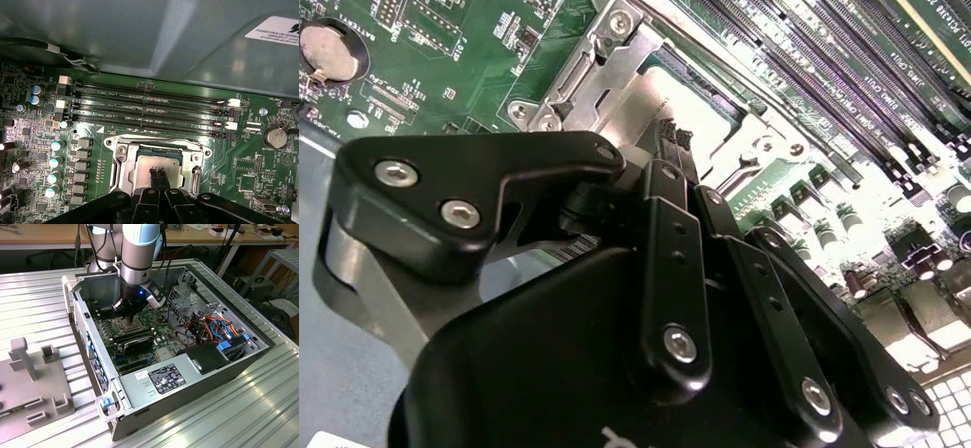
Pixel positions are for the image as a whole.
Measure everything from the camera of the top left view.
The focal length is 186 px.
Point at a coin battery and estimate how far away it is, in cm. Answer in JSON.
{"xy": [274, 138], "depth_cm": 18.0}
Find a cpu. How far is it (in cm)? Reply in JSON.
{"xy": [142, 165], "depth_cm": 16.9}
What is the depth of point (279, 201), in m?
0.188
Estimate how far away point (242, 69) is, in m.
0.120
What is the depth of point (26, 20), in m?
0.096
